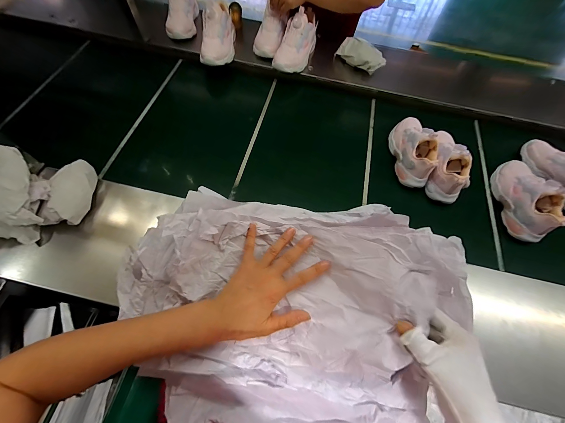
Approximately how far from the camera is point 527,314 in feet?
1.58

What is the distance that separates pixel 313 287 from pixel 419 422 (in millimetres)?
193

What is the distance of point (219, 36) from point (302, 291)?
746 mm

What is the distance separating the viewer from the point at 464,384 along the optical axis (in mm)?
239

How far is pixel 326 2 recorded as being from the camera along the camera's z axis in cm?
68.8

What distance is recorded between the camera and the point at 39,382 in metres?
0.24

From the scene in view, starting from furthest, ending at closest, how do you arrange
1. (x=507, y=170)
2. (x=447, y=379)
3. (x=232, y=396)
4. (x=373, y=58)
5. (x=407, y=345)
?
(x=373, y=58), (x=507, y=170), (x=232, y=396), (x=407, y=345), (x=447, y=379)

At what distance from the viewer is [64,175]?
507 mm

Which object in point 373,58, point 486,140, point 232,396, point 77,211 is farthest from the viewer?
point 486,140

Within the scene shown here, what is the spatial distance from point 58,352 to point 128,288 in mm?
93

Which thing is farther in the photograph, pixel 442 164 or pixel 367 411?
pixel 442 164

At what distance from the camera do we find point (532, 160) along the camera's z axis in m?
0.66

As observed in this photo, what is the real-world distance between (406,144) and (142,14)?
0.86m

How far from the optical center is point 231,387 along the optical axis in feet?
1.11

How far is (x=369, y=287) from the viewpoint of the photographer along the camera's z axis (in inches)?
11.86

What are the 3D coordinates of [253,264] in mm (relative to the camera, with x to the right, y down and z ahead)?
(-39, 71, 332)

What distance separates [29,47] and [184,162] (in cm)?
44.0

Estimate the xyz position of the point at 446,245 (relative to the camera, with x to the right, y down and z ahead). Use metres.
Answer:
(0.207, 0.043, 0.314)

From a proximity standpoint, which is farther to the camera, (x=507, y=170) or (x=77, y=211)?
(x=507, y=170)

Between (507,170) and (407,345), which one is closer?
(407,345)

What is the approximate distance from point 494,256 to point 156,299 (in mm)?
692

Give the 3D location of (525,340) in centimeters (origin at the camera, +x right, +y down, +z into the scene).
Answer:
(45.5, 24.4, 46.5)

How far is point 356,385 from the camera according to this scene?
1.013 feet
